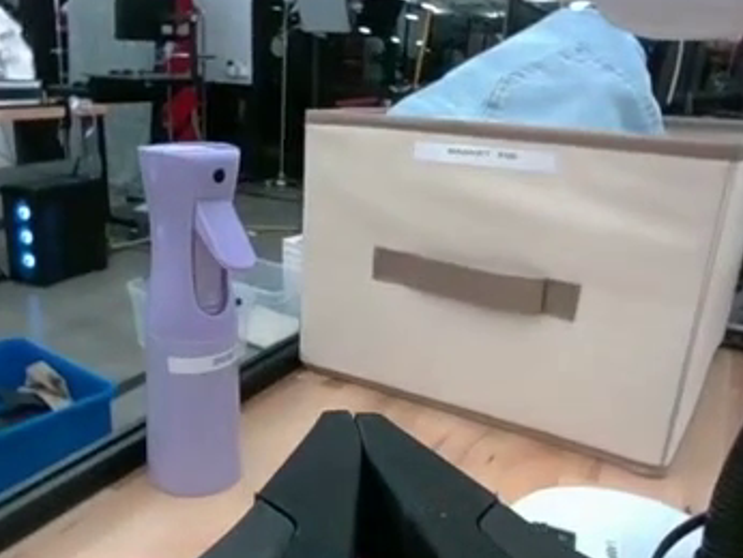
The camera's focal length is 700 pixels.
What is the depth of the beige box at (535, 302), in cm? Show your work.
Actual size: about 21.0 cm
Opposite edges: (532, 431), (541, 128)
Apparent size = sqrt((541 - 532)^2 + (431 - 128)^2) = 303 px
Distance from the camera = focal length * actual size / apparent size = 700 * 21.0 / 303 = 48.5 cm
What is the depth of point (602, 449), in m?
0.47
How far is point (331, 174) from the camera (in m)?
0.53
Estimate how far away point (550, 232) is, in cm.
45.0
